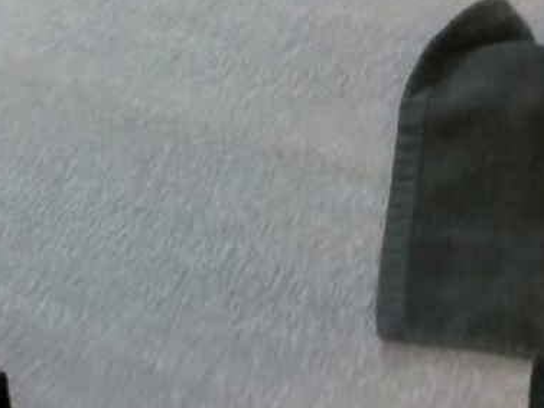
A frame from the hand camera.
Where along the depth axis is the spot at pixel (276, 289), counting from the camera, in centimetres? 46.0 centimetres
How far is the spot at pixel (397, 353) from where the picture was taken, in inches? 16.8 inches
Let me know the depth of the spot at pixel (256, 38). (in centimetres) 57.6 centimetres
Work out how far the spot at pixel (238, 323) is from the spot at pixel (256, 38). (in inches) 8.3 inches
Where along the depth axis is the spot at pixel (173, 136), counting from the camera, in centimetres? 53.6 centimetres
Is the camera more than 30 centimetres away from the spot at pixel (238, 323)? yes
